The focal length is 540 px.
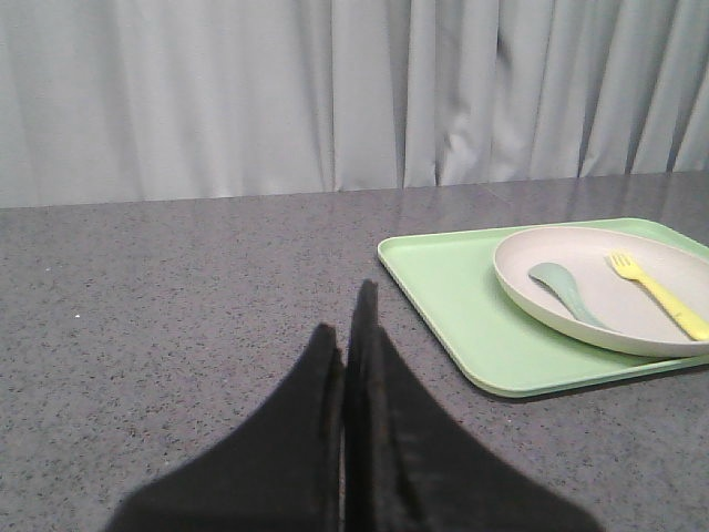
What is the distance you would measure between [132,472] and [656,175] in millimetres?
920

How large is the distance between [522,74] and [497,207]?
0.212 metres

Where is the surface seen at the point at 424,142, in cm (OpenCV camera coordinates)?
(10.3, -14.7, 81.0)

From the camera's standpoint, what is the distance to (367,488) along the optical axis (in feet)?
0.257

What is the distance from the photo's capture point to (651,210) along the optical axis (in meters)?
0.772

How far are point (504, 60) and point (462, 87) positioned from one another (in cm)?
7.8

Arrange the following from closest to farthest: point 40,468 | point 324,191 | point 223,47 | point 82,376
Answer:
point 40,468
point 82,376
point 223,47
point 324,191

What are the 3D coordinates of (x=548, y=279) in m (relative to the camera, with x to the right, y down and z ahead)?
(0.186, 0.037, 0.526)

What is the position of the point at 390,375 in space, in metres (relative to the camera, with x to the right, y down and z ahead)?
(0.006, 0.024, 0.096)

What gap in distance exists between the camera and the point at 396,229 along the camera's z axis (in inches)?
26.59

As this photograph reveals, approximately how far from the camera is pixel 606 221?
0.695 m

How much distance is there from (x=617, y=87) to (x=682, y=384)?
586 mm

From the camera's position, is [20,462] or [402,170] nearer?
[20,462]

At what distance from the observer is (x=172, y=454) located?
33.5 centimetres

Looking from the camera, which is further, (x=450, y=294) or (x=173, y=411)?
(x=450, y=294)

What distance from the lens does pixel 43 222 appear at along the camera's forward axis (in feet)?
2.137

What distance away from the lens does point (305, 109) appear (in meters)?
0.740

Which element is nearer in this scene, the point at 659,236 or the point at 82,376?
the point at 82,376

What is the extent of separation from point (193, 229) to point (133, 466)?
0.358m

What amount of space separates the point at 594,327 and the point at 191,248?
0.412 meters

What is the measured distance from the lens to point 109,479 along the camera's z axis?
12.47 inches

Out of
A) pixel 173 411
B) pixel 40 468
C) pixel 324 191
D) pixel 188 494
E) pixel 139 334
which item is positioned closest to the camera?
pixel 188 494

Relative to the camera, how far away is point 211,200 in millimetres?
745
